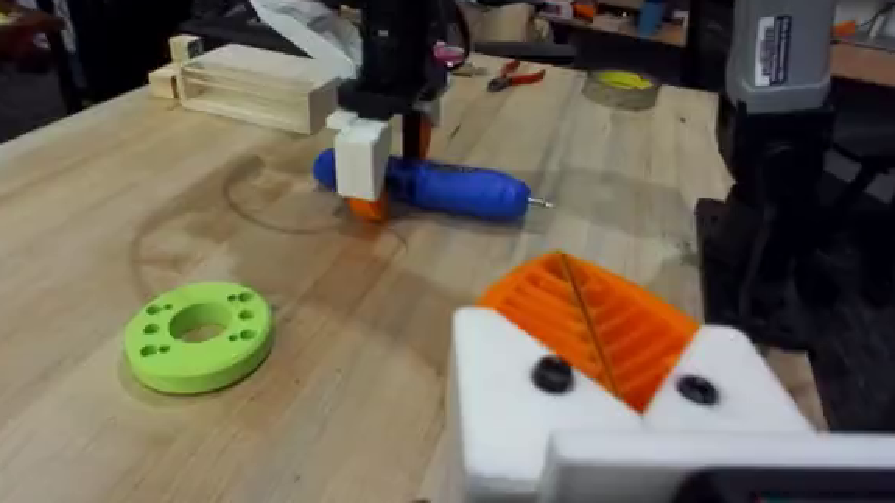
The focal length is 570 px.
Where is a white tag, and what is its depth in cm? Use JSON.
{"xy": [771, 49], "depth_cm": 36.8}
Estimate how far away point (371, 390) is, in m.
0.35
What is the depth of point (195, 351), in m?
0.34
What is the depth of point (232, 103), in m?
0.69
